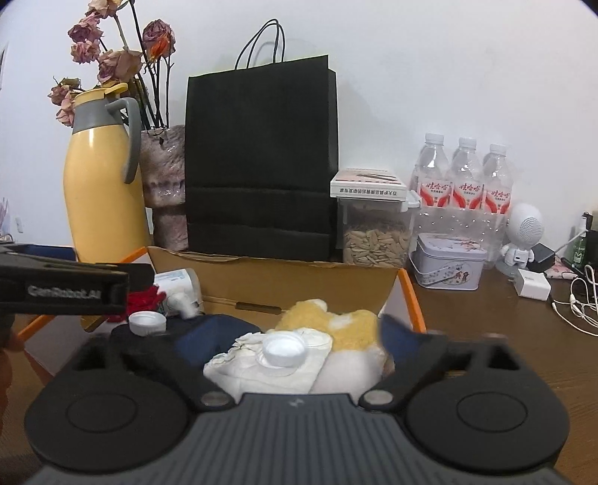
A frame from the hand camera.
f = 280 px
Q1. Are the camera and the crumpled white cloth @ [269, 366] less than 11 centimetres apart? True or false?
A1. False

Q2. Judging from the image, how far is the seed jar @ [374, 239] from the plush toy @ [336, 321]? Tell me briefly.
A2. roughly 20.0 centimetres

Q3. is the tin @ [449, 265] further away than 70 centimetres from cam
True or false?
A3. False

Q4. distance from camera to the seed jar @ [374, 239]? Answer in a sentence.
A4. I'd estimate 39.4 centimetres.

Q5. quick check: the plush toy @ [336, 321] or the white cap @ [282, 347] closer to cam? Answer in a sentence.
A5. The closer one is the white cap.

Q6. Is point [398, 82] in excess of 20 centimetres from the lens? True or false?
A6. True

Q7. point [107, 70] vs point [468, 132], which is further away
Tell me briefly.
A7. Farther: point [468, 132]

